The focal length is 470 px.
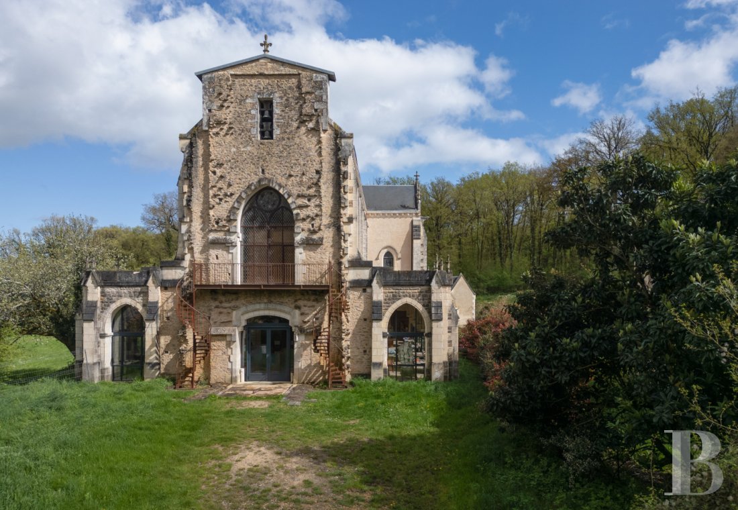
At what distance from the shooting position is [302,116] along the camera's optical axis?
16391mm

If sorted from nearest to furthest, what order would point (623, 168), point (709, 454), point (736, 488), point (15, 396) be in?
point (736, 488) → point (709, 454) → point (623, 168) → point (15, 396)

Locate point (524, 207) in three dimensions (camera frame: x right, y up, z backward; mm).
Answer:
(14163, 4313, -42562)

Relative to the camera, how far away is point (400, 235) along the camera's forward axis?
31812 mm

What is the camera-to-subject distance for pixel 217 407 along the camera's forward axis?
13141mm

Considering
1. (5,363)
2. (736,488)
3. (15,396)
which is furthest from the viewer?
(5,363)

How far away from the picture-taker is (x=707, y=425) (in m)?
5.13

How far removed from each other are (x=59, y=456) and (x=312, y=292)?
8.80m

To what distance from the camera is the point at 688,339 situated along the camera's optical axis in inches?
203

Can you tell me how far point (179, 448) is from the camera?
9875mm

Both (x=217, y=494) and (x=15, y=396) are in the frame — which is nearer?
(x=217, y=494)

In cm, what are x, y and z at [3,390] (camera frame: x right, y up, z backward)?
(-1057, -393, -1350)

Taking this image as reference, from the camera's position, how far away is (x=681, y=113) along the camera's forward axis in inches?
1037

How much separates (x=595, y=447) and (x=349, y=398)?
775cm

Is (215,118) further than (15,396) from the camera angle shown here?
Yes

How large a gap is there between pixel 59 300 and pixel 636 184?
63.3 feet

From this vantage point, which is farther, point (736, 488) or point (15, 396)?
point (15, 396)

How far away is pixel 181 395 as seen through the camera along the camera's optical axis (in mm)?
14320

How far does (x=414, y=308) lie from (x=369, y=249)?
50.9ft

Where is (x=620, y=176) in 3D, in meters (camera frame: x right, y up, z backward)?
(4.18, 1.31, -7.75)

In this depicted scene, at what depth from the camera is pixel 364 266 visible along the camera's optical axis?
53.4 ft

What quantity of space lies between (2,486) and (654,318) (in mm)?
9805

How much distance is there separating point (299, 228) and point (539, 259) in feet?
94.4
